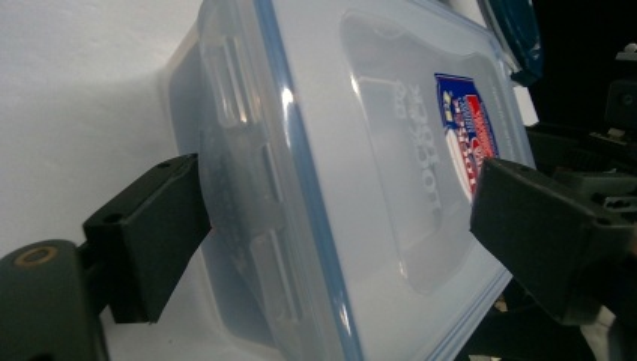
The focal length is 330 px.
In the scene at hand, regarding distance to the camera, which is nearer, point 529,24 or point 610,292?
point 610,292

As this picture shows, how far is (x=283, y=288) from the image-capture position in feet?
0.235

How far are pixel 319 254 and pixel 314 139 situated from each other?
0.025m

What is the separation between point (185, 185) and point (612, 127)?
0.922 feet

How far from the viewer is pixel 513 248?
82 mm

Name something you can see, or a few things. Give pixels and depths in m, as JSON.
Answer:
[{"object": "box", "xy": [361, 151], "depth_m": 0.083}]

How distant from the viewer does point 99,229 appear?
0.061 metres

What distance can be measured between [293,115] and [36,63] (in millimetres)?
83

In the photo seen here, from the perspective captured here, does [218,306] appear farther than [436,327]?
Yes

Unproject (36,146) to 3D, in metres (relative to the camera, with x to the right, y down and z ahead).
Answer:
(-0.079, -0.010, 0.091)

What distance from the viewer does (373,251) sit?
0.078m

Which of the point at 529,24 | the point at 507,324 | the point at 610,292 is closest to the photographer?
the point at 610,292

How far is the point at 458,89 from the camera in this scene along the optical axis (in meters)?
0.132

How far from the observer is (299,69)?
0.243 ft

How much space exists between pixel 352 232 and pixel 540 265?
4.3 centimetres

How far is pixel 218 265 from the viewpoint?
0.120m

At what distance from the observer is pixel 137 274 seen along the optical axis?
65 millimetres

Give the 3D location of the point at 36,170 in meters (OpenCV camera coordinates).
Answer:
(-0.079, -0.003, 0.090)
